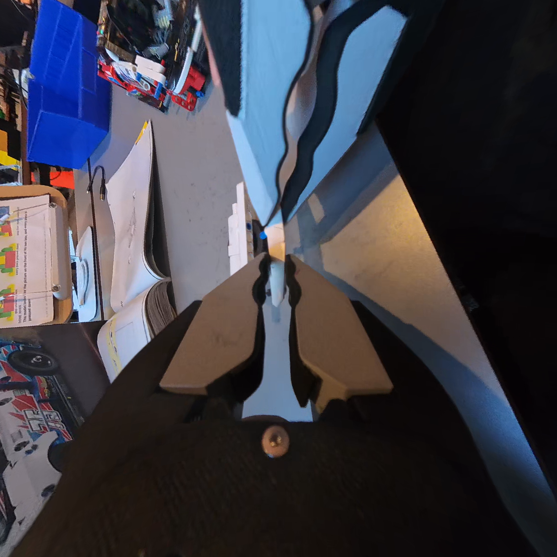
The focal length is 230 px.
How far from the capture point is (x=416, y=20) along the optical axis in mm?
90

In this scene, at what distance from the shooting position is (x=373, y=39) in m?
0.089

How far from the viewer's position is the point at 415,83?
21.1cm

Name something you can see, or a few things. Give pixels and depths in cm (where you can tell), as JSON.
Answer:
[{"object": "open instruction book", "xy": [129, 241], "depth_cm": 38.3}, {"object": "blue bin", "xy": [66, 90], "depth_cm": 61.4}, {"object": "long white lego panel", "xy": [276, 280], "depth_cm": 14.5}, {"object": "blue pin", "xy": [262, 235]}]

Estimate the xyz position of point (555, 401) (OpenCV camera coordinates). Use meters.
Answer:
(0.213, 0.094, 0.179)

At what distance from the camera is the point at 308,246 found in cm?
17.5

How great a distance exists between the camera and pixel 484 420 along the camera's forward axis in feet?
0.363

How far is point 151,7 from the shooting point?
10.27 inches

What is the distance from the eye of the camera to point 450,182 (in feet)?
0.697

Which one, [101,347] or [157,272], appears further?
[101,347]

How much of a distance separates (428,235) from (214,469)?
5.45 inches

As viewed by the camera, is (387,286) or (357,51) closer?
(357,51)

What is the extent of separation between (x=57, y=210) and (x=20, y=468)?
44.6 centimetres

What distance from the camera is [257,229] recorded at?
0.585ft

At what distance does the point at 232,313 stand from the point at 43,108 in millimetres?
901

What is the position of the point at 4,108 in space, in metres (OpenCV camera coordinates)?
(-3.942, -2.445, 3.359)

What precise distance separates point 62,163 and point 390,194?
0.833 m

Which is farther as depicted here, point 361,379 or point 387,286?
point 387,286
